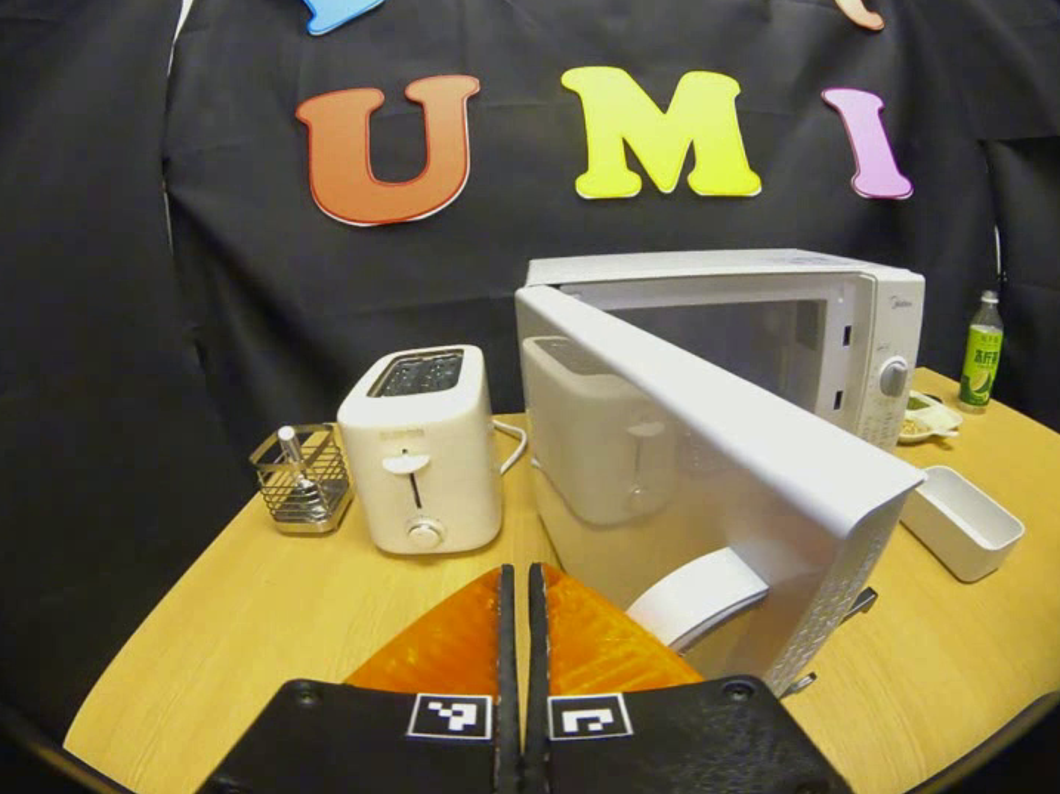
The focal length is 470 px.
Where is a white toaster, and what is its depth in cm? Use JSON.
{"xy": [414, 411], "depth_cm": 35.6}
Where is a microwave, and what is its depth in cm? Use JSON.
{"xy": [803, 320], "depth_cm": 45.5}
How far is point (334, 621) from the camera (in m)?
0.31
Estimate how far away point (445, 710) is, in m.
0.06
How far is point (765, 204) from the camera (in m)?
0.77
